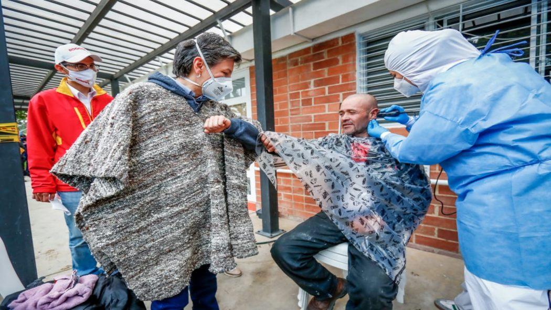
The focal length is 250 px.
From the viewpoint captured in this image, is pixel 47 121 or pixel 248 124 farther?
pixel 47 121

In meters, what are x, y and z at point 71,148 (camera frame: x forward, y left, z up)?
(1.00, 0.82, 0.02)

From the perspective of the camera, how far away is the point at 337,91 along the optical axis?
274 centimetres

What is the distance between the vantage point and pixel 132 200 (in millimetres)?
1002

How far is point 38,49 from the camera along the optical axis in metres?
3.53

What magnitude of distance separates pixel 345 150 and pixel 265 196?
4.23ft

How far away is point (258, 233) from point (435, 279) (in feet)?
5.80

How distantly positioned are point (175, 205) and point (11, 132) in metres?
1.65

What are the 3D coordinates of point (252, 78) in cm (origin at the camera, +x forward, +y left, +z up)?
(360, 34, 111)

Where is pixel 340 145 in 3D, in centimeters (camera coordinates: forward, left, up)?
(182, -48, 7)

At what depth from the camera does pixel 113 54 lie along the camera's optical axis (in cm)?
378

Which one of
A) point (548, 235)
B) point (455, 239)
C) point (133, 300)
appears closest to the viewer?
point (548, 235)

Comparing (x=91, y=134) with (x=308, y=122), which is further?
(x=308, y=122)

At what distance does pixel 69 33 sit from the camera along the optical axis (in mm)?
3148

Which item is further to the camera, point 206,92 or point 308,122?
point 308,122

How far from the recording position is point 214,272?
1.14m

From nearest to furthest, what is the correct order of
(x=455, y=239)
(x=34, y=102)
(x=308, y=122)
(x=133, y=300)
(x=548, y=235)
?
(x=548, y=235) < (x=133, y=300) < (x=34, y=102) < (x=455, y=239) < (x=308, y=122)

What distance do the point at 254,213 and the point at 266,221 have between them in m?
1.00

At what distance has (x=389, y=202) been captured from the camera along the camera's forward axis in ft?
4.87

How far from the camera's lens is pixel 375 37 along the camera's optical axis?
2.52m

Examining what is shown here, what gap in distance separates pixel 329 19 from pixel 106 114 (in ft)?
6.89

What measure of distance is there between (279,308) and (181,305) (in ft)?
2.91

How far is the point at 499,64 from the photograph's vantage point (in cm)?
98
